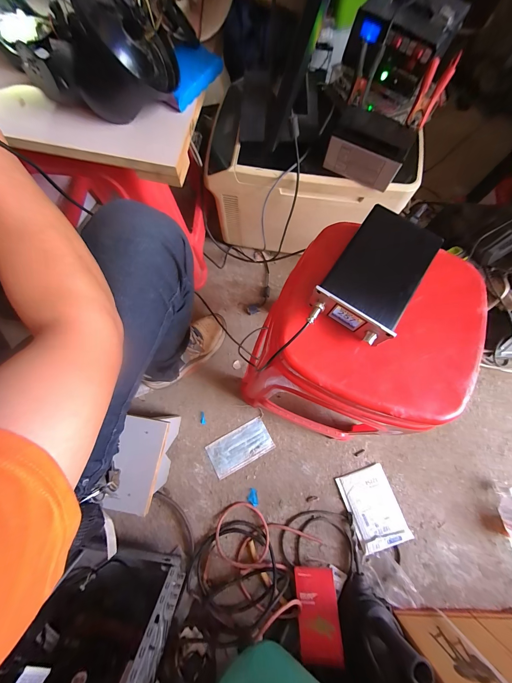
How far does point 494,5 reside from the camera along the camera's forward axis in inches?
29.36

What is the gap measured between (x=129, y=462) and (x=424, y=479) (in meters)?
0.742

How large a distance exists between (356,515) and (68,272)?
2.523 ft

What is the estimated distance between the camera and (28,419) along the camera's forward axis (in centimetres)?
16.2

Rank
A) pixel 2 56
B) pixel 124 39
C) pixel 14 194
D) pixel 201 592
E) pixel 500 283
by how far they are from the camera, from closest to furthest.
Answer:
pixel 14 194 < pixel 124 39 < pixel 2 56 < pixel 201 592 < pixel 500 283

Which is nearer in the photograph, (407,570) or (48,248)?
(48,248)

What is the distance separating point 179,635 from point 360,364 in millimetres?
695

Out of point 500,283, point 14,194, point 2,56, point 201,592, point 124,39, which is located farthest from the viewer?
point 500,283

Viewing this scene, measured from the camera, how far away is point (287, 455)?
676 mm

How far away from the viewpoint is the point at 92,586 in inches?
22.16

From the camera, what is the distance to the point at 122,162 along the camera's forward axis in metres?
0.359

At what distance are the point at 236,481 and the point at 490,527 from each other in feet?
2.198

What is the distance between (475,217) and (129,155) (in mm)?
788

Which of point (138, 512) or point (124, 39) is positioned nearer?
point (124, 39)

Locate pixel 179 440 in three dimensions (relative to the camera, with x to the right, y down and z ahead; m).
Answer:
(-0.212, 0.272, 0.679)

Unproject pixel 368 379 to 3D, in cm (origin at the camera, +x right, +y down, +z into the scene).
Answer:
(14.3, 4.8, 31.1)

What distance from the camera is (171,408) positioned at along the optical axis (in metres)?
0.696

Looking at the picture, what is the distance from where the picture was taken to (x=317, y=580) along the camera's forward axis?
0.561m

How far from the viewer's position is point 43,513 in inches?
5.63

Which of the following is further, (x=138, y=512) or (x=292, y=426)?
(x=292, y=426)

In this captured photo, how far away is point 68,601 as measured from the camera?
0.541m

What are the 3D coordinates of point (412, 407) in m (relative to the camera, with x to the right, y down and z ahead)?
(0.193, 0.081, 0.303)

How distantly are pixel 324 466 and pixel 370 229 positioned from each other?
1.965 ft
